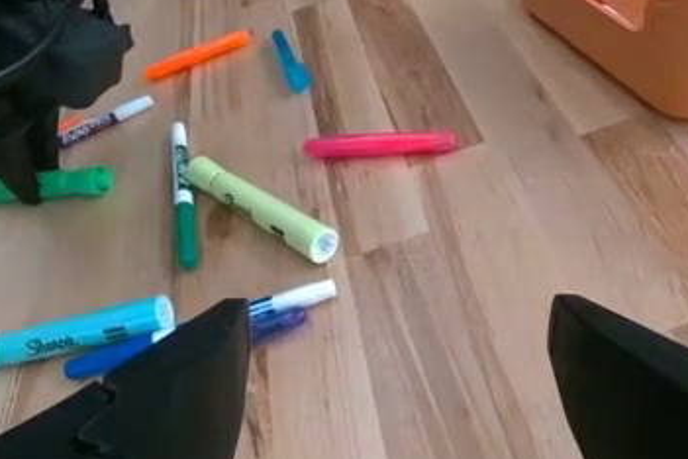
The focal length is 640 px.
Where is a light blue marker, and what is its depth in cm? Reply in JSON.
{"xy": [63, 340], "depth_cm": 31.5}
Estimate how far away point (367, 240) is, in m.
0.320
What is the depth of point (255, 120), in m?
0.425
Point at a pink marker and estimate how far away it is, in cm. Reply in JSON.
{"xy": [379, 146], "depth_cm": 35.6}
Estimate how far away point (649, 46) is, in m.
0.287
